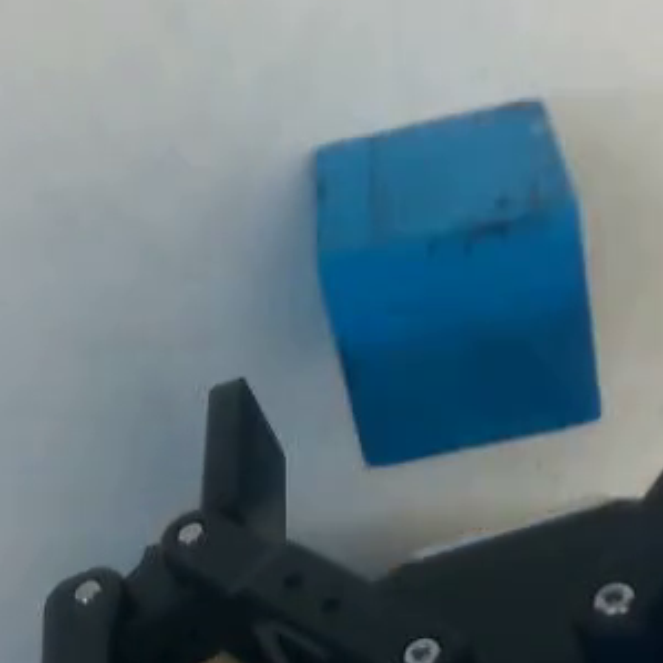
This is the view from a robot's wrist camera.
Q: For the blue cube @ (446, 216) to end up horizontally centred in the image, which way sideways does it need to move?
A: Left
Q: For grasp planning: is the width of the blue cube @ (446, 216) less than 0.032 m? Return a boolean.
A: False
